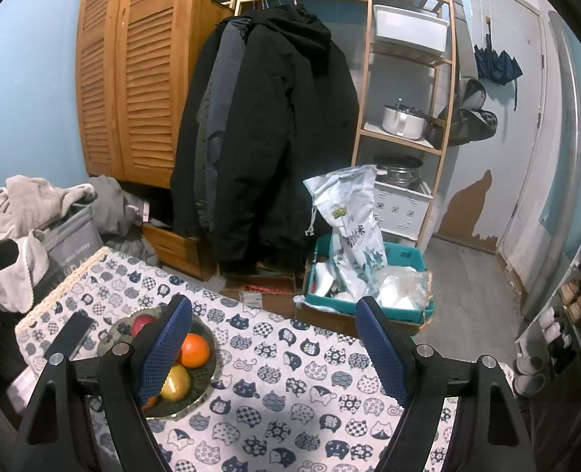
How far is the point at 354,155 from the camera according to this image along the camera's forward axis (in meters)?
0.734

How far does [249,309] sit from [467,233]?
1694 mm

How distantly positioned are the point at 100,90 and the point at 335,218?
105.6cm

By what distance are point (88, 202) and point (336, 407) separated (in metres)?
0.979

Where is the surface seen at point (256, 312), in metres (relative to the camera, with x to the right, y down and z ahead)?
(-0.069, 0.158, 0.491)

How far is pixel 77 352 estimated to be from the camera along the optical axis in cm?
33.5

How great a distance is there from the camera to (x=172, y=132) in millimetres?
696

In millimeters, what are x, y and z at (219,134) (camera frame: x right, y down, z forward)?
(-179, -261, 581)

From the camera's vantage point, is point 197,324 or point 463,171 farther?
point 463,171

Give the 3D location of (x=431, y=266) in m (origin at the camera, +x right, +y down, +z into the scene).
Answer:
(0.838, 0.177, 1.297)

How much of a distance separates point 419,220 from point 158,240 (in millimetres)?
1035

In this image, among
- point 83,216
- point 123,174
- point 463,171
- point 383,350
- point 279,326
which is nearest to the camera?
point 383,350

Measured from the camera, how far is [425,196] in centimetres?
68.3

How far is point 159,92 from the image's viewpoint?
2.067 feet

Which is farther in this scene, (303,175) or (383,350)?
(303,175)

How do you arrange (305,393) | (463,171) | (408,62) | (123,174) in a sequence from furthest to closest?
(463,171) → (123,174) → (408,62) → (305,393)

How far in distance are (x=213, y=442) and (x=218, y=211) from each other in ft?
1.777

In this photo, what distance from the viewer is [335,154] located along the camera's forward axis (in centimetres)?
71.2

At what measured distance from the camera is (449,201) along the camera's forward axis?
1.417m

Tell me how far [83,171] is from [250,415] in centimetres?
135.4

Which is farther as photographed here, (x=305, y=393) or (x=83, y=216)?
(x=83, y=216)

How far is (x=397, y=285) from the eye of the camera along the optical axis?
0.602 metres

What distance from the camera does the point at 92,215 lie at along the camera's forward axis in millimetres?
579
